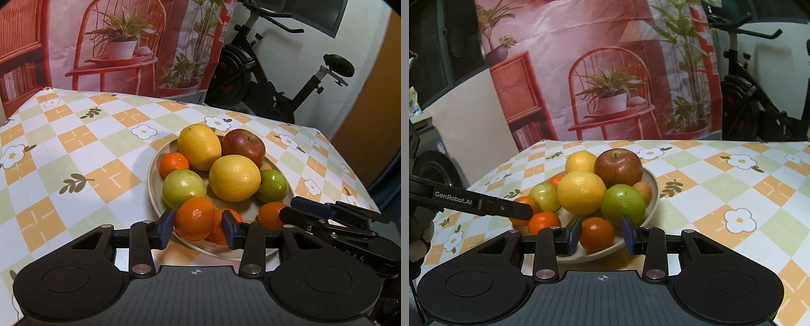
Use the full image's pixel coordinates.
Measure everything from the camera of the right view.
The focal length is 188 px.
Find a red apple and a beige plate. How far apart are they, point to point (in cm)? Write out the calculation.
Red apple: pixel (618, 167), depth ~ 22.7 cm
Beige plate: pixel (653, 187), depth ~ 22.4 cm
Difference across the image ~ 5.0 cm
Depth difference = 22.7 - 22.4 = 0.3 cm
Straight-line distance = sqrt(difference across the image**2 + depth difference**2) = sqrt(5.0**2 + 0.3**2) = 5.0 cm
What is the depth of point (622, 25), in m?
0.689
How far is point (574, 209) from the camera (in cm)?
21.6
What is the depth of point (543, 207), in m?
0.239
